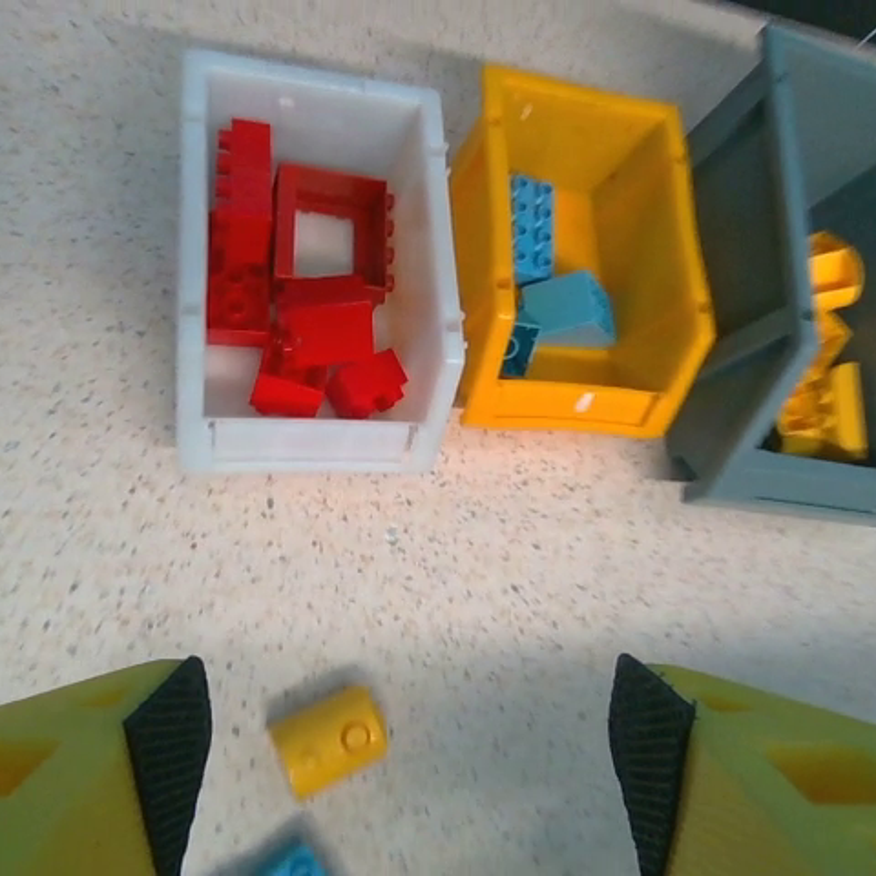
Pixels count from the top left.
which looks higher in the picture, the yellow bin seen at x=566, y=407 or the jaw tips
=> the yellow bin seen at x=566, y=407
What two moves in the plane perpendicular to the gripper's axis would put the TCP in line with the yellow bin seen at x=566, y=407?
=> 8.0 centimeters to the right, 8.2 centimeters down
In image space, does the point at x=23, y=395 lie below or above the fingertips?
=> above
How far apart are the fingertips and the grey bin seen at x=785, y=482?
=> 35.2 centimeters
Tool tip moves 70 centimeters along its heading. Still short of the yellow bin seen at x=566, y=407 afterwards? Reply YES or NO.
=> NO
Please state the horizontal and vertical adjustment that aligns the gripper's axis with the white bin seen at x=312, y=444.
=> 4.6 centimeters to the left, 7.7 centimeters down
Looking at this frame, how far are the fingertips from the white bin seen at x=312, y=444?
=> 23.6 centimeters
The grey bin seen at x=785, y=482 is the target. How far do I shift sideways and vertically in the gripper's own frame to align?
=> 20.0 centimeters to the right, 12.1 centimeters down
